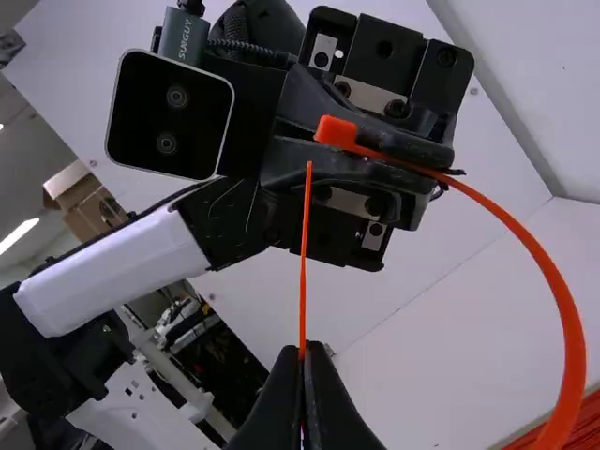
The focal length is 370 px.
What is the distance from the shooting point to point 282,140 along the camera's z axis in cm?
13.8

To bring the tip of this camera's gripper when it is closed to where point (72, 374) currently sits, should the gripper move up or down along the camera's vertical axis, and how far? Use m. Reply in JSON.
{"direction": "down", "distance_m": 0.095}

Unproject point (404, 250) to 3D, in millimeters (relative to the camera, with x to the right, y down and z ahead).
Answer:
(235, 49, 837)

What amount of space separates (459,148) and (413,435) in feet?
1.890

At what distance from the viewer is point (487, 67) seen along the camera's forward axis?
0.773m

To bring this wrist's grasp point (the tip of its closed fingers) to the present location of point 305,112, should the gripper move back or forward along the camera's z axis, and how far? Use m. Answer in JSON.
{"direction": "forward", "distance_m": 0.025}

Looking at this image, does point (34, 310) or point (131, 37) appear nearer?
point (34, 310)

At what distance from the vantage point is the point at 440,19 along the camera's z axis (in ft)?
2.481

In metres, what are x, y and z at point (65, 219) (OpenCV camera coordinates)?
(-1.653, -0.066, 2.552)

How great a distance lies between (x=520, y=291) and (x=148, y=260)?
0.630 meters

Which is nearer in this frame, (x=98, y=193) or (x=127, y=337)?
(x=127, y=337)

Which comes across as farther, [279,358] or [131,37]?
[131,37]

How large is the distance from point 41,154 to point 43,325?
10.476 feet

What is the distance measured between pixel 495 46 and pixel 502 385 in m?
0.618

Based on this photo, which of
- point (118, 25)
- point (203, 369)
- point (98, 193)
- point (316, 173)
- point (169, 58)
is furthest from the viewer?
point (98, 193)

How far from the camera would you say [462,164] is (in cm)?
80.7

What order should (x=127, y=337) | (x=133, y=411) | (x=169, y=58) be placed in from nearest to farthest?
(x=169, y=58) < (x=133, y=411) < (x=127, y=337)

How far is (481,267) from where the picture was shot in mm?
781

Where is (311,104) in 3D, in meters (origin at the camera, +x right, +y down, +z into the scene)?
(0.003, -0.039, 0.116)

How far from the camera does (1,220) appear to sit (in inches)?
125.37

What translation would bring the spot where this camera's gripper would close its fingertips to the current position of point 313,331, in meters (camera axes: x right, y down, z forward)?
(0.029, 0.209, 0.783)

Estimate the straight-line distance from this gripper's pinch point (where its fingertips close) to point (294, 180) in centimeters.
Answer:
5.8

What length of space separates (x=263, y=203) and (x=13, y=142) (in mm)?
3399

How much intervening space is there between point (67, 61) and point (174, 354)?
140.3 centimetres

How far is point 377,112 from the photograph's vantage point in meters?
0.136

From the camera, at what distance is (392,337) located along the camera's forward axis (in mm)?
788

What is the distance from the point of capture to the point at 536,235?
0.748 m
